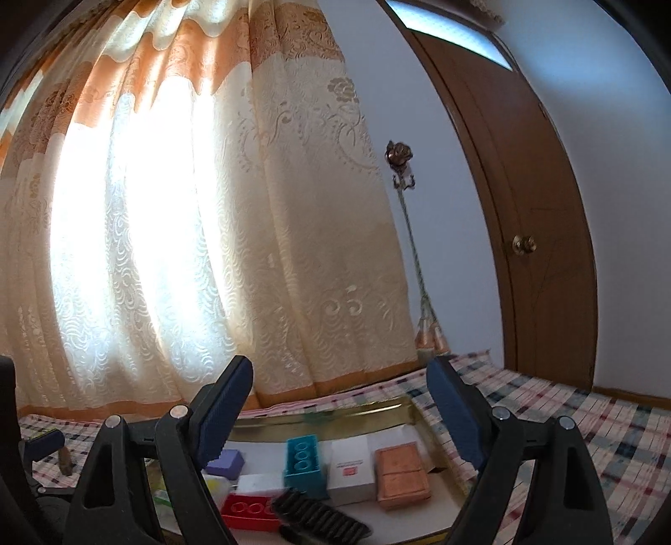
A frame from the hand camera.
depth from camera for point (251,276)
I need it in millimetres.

407mm

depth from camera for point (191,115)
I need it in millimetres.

376mm

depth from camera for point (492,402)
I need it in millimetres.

282mm

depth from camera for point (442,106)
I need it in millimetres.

602mm

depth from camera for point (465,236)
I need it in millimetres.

587mm

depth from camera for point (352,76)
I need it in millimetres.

527mm

